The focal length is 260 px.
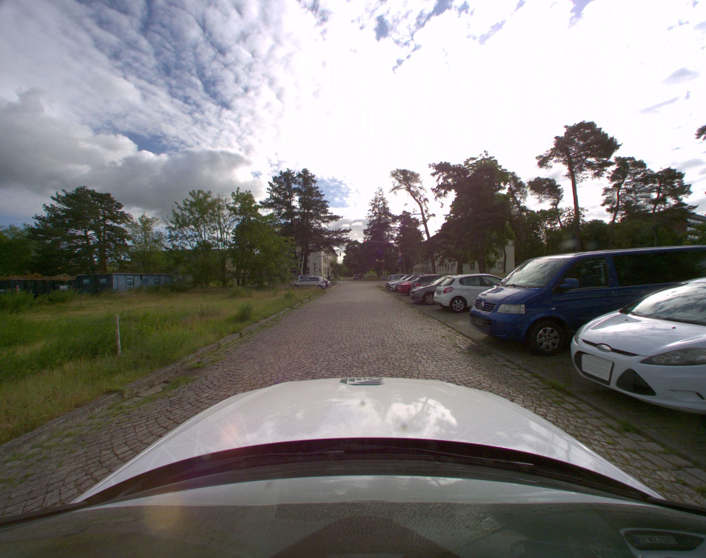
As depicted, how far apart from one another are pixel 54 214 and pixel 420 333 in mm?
65807

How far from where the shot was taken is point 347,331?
23.0 ft

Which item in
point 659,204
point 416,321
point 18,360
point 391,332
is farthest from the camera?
point 659,204

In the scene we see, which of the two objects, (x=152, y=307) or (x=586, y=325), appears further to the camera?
(x=152, y=307)

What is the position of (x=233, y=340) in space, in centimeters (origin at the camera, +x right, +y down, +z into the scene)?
(-321, 161, 681)

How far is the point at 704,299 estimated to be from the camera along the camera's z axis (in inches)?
160

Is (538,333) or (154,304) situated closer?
(538,333)

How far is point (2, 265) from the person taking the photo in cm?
5018

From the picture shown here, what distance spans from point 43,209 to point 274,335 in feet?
205

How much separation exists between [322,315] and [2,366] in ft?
23.7

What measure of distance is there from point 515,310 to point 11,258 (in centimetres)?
8233

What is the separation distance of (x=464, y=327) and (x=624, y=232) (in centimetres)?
6242

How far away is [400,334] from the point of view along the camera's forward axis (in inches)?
262

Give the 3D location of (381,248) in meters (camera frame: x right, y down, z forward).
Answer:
(6.63, -8.14, 74.16)

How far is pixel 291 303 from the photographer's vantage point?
13.8 metres

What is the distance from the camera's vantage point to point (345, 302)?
47.5ft

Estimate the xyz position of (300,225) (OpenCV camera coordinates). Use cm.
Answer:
(-1140, -1000, 5188)

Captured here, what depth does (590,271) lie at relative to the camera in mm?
5554

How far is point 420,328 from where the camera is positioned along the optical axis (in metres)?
7.35

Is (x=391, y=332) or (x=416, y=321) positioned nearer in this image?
(x=391, y=332)

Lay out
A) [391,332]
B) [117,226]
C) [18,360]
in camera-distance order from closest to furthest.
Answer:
[18,360]
[391,332]
[117,226]

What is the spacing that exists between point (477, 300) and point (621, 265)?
266 centimetres

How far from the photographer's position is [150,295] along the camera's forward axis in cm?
1995
